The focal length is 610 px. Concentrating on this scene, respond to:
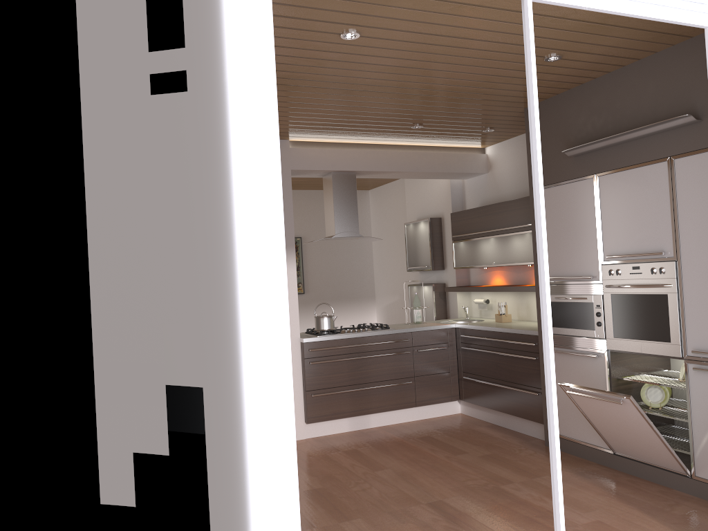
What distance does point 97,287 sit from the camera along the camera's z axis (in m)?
1.69

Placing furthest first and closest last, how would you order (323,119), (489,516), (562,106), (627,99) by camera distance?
(323,119), (562,106), (627,99), (489,516)

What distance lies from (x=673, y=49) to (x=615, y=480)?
2731 mm

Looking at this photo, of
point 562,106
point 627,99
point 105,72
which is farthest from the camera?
point 562,106

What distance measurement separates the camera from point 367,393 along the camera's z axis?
567 centimetres

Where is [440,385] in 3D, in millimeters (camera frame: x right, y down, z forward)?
(847, 1172, 5988)

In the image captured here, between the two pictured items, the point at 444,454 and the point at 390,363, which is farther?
the point at 390,363

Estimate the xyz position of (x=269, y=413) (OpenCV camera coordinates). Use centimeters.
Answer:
(-26, 45, 187)

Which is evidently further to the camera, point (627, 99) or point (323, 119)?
point (323, 119)

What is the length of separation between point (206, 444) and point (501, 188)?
16.4ft

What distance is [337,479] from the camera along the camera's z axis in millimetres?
4350

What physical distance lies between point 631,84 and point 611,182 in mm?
640

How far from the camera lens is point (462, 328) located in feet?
19.6

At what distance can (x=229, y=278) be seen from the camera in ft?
6.03

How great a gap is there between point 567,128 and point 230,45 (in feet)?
10.8

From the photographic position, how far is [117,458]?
1.70m

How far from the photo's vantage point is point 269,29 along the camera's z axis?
195 centimetres

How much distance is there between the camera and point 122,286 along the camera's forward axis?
5.64 ft

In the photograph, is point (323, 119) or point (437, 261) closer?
point (323, 119)

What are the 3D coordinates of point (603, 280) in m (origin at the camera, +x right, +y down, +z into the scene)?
(1.73, 0.10, 4.24)

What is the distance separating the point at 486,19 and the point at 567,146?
1695mm

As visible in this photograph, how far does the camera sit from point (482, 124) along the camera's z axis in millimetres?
5397

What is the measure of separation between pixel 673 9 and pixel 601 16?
1.65 ft
